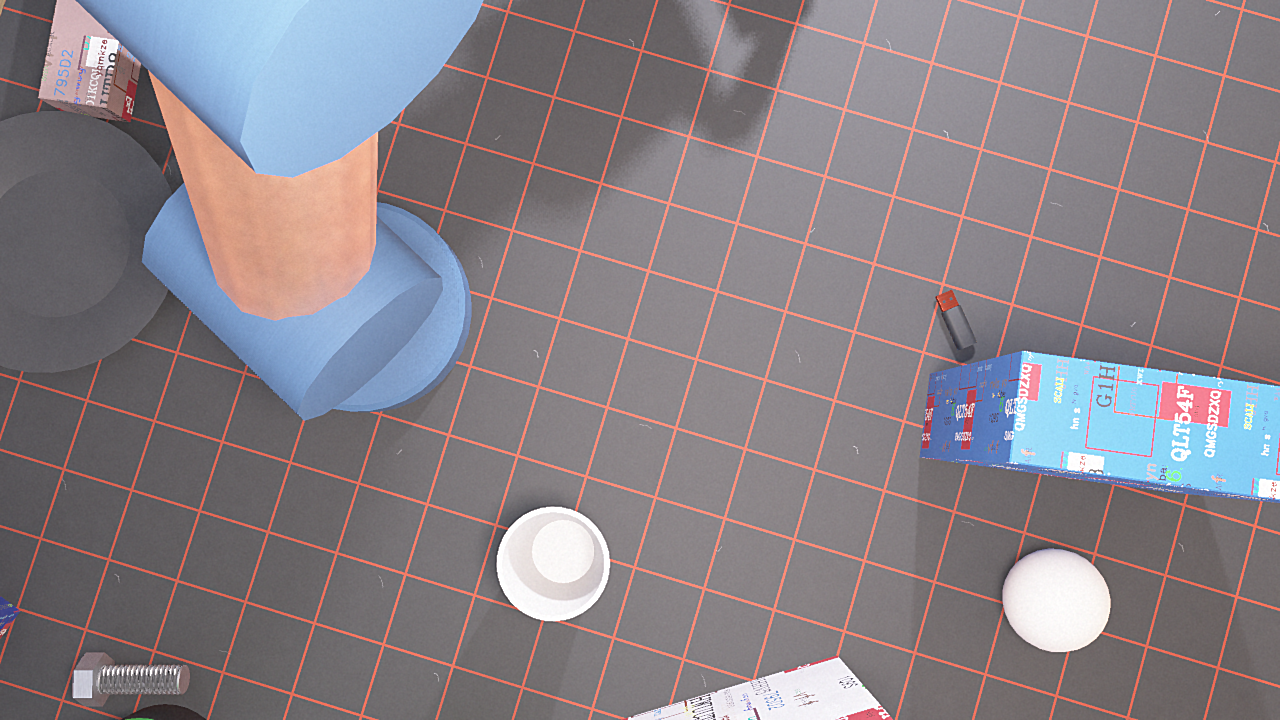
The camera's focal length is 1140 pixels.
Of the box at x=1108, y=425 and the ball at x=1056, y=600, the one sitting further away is the ball.
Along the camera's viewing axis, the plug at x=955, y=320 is 78.5 centimetres out.
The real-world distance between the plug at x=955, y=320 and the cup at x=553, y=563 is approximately 32.4 centimetres.
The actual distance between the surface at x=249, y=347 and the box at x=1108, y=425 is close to 45.0 centimetres.
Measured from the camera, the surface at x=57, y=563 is 79.0 centimetres away.
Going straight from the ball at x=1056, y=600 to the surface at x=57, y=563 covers 67.2 centimetres.
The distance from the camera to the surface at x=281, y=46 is 31.1 centimetres.
